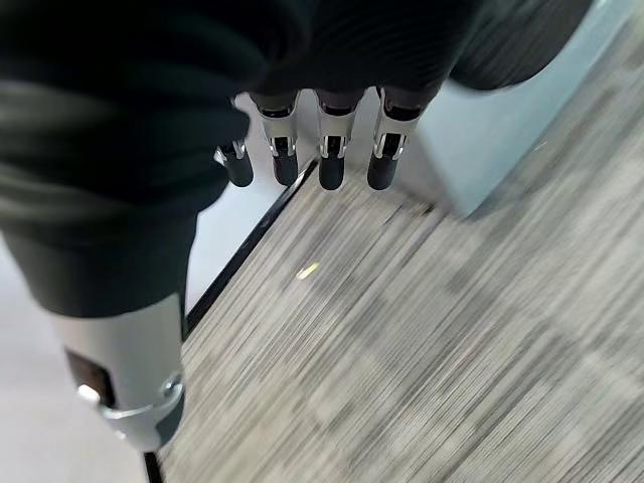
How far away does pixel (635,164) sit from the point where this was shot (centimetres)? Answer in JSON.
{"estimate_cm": 50.4}

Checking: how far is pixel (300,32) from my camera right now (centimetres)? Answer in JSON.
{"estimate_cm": 6.2}

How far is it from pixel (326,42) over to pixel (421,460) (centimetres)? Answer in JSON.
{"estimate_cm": 65.7}

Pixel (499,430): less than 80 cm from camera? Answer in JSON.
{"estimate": true}

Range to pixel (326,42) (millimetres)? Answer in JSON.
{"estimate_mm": 69}

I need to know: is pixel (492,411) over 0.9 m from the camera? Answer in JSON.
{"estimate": false}

